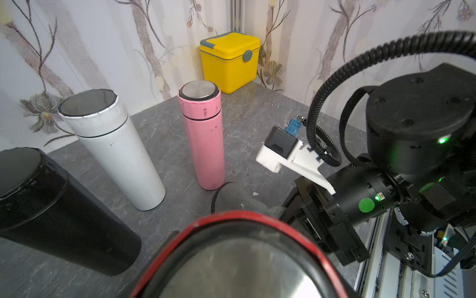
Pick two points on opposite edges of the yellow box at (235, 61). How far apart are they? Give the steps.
Physical span ≈ 23.2 cm
Opposite edges: (202, 66), (257, 58)
Span in pixels = √((257 − 202)² + (66 − 58)²) = 56 px
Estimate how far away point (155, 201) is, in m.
0.339
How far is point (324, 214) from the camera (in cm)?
17.3
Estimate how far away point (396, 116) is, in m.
0.122
